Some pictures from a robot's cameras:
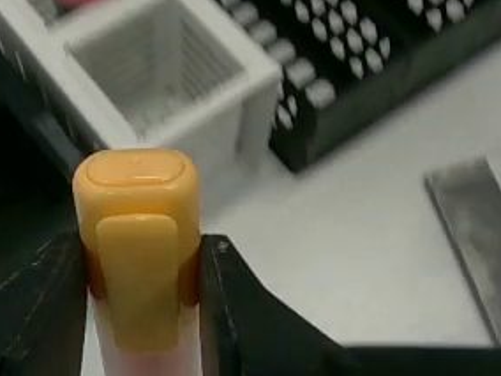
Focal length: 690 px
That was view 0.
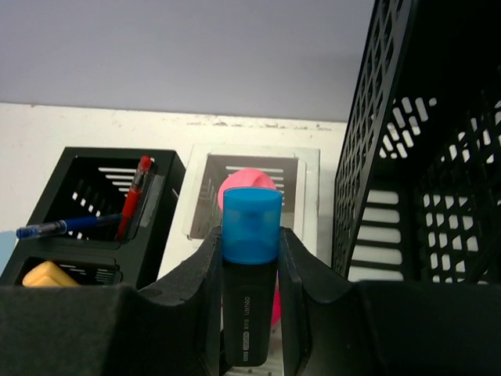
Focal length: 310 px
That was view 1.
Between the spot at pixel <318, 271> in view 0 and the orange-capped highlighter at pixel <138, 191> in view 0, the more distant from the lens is the spot at pixel <318, 271> in view 0.
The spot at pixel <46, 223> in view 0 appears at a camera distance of 13.0 inches.
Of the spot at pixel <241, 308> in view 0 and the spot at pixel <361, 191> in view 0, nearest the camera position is the spot at pixel <241, 308> in view 0.
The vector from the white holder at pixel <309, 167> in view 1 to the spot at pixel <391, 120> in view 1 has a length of 3.9 inches.
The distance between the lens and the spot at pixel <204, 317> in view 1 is 3.0 inches.
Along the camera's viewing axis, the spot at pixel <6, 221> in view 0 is 16.8 inches out.
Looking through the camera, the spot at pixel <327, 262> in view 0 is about 18.5 inches away.
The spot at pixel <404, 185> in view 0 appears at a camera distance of 19.7 inches.
